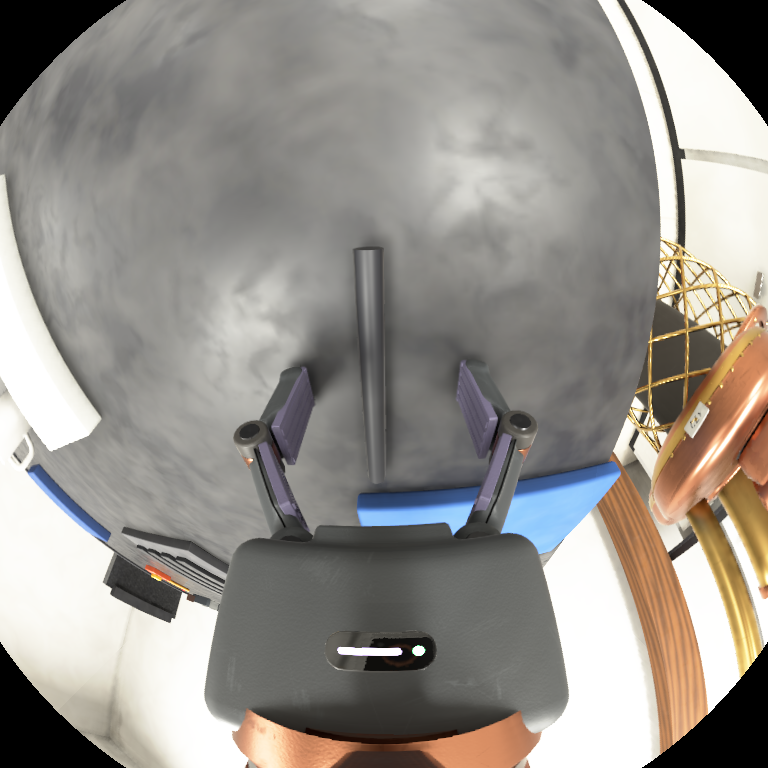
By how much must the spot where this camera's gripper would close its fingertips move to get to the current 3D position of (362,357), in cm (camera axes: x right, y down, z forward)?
(-1.0, -1.5, -1.4)

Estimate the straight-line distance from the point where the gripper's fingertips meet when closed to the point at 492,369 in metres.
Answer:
0.058

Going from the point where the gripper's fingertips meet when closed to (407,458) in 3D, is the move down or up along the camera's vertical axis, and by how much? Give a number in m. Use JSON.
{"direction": "down", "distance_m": 0.045}

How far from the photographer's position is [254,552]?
0.048 metres

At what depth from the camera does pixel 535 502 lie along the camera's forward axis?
19.0cm

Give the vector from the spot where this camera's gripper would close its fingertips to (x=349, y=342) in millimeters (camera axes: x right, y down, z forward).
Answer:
(-16, -23, -7)

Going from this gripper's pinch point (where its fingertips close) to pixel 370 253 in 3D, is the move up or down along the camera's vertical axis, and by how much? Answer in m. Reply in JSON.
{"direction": "up", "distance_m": 0.052}

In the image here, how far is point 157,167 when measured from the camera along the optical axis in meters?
0.071

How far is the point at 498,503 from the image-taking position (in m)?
0.074

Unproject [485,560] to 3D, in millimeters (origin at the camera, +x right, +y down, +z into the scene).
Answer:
(20, 35, 45)

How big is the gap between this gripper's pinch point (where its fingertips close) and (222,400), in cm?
9.9

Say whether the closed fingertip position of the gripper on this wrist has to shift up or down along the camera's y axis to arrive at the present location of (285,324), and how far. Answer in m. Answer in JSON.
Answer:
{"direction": "up", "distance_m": 0.031}

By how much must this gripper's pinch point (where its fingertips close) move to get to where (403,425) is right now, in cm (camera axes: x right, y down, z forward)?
(1.1, 2.1, 2.4)

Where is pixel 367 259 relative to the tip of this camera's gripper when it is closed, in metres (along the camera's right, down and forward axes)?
(-0.006, -0.049, -0.040)

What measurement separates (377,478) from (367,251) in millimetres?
133

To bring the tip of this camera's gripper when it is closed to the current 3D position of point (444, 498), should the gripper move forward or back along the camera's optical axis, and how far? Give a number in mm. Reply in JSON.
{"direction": "forward", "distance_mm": 54}

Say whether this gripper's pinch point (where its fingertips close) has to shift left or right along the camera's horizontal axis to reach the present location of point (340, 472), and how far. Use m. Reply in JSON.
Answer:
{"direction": "left", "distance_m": 0.031}

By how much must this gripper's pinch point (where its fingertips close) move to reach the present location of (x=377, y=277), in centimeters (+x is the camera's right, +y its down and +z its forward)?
(-0.3, -4.4, -3.5)
